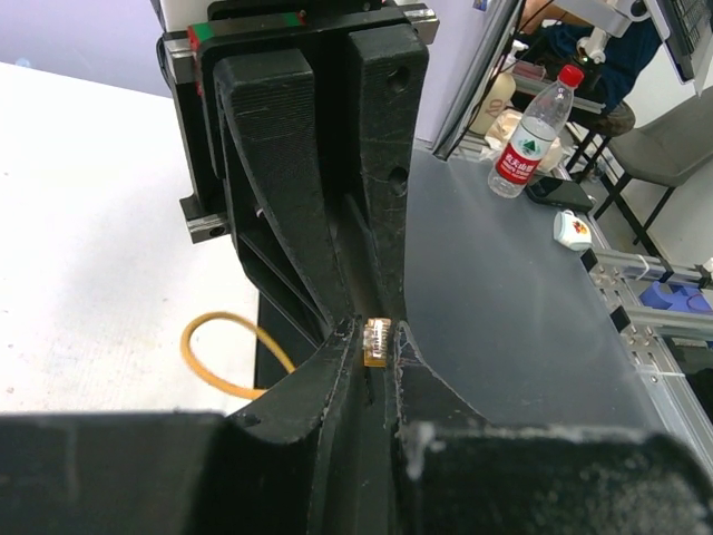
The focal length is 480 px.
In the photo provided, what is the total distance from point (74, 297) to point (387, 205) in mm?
432

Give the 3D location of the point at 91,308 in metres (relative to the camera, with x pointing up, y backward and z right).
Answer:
(-0.039, -0.479, -0.252)

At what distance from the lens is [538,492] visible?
0.029 m

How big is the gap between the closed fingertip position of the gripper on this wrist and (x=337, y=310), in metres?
0.018

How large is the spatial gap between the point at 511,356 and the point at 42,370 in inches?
19.21

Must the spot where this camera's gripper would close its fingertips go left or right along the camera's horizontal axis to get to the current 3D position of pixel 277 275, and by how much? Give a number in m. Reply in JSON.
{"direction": "left", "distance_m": 0.035}

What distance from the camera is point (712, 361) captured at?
0.836 metres

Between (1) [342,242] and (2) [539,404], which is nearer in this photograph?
(1) [342,242]

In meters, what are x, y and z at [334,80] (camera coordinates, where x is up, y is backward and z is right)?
(0.054, -0.140, -0.006)

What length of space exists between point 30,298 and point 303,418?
49.3 cm

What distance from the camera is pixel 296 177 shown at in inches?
5.53

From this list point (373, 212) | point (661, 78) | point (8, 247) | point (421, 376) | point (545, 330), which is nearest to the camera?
point (421, 376)

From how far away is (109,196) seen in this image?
57.9 centimetres

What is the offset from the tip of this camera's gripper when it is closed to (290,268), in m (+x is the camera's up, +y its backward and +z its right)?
(0.019, -0.030, -0.030)

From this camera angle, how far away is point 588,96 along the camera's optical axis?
147.9cm

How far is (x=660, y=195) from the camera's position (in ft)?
7.738

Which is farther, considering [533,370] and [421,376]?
[533,370]

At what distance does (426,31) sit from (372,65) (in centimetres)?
3.2

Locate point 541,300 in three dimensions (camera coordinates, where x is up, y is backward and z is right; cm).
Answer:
(-4.7, -67.5, 26.8)

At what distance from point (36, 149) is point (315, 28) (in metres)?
0.599

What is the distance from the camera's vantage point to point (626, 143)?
86.61 inches

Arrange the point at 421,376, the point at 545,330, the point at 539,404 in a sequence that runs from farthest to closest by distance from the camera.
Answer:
the point at 545,330
the point at 539,404
the point at 421,376

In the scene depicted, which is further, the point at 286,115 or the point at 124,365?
the point at 124,365

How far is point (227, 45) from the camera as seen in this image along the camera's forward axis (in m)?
0.120

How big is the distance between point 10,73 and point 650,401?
0.955m

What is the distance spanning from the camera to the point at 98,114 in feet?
2.193

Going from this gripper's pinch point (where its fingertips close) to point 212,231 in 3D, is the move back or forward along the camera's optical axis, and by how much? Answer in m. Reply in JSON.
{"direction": "forward", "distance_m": 0.046}
